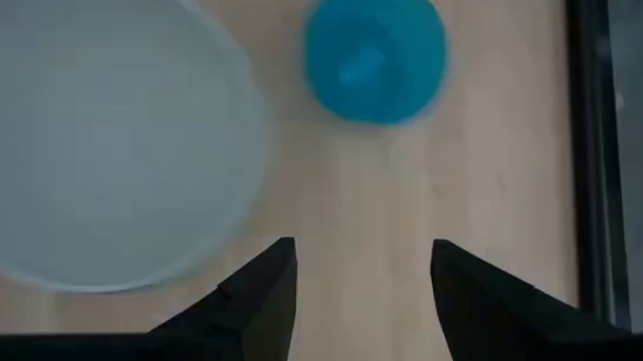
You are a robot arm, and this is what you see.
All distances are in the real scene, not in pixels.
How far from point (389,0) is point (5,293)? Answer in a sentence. They're about 353mm apart.
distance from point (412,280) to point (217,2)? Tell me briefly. About 281mm.
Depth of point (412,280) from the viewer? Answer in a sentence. It's 341mm away.
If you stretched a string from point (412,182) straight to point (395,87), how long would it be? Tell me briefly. Looks like 83mm.
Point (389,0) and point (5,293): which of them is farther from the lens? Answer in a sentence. The farther one is point (389,0).
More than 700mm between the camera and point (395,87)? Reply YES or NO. NO
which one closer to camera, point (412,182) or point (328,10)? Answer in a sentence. Point (328,10) is nearer the lens.
